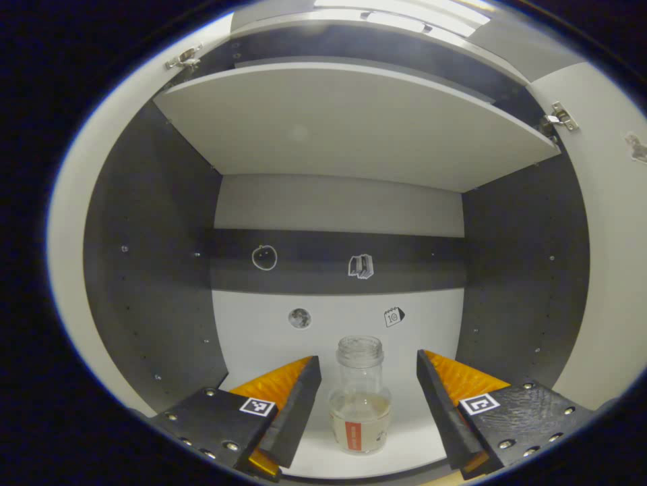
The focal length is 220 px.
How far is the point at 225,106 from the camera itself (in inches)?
6.81

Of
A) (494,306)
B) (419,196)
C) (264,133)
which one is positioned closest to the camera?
(264,133)

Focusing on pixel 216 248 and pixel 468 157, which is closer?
pixel 468 157

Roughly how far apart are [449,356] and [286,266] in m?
0.42

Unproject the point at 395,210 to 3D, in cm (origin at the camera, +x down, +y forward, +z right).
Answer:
(-6.9, 38.3, 13.3)

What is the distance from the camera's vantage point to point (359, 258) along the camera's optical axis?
0.37 meters

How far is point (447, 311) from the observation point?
14.54 inches

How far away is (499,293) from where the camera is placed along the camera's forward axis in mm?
273

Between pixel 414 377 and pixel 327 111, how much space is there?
549 mm

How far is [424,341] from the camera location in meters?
0.36

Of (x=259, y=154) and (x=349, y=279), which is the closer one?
(x=259, y=154)

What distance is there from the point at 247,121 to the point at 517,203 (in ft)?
1.37

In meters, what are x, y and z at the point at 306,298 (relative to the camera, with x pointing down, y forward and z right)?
(0.107, 0.359, -0.031)

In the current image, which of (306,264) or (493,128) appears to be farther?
(306,264)

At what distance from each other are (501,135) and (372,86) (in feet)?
0.58

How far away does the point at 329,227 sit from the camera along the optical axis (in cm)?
37.3

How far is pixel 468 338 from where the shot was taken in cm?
33.8

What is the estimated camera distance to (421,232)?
0.38 meters

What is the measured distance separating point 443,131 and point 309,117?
0.16 m

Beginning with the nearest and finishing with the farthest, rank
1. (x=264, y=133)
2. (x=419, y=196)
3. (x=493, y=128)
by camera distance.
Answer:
(x=493, y=128) → (x=264, y=133) → (x=419, y=196)

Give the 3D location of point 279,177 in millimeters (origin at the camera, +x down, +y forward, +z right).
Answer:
(-135, 376, -85)

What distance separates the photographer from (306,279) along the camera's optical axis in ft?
1.19

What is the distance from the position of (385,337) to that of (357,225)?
246 millimetres
